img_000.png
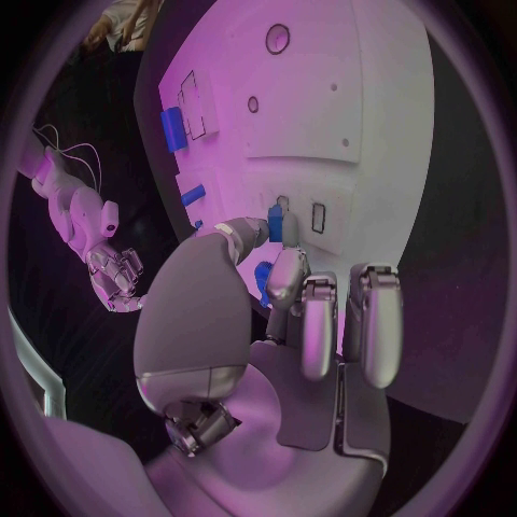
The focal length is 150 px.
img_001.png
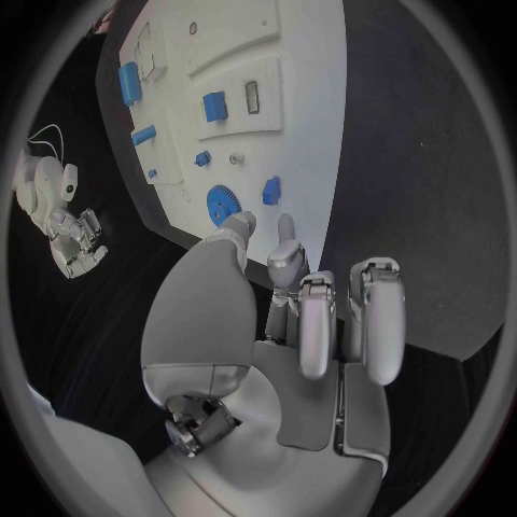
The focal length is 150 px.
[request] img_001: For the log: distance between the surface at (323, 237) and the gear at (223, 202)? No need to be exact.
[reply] 14 centimeters
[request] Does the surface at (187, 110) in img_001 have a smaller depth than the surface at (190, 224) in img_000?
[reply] yes
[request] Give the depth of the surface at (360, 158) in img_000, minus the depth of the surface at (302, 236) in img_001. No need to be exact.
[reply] -10 centimeters
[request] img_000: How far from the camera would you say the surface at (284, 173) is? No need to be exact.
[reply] 13 centimeters
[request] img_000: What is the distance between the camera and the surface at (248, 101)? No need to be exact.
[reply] 11 centimeters
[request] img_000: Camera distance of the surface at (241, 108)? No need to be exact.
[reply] 11 centimeters
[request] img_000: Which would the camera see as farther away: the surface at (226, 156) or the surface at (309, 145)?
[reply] the surface at (226, 156)
